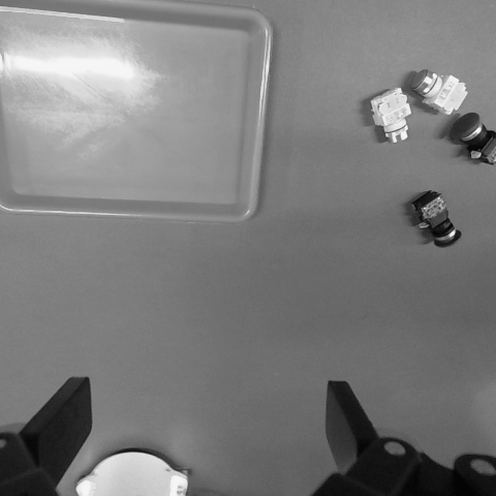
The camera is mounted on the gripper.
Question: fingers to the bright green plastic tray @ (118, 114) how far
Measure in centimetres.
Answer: 42.4

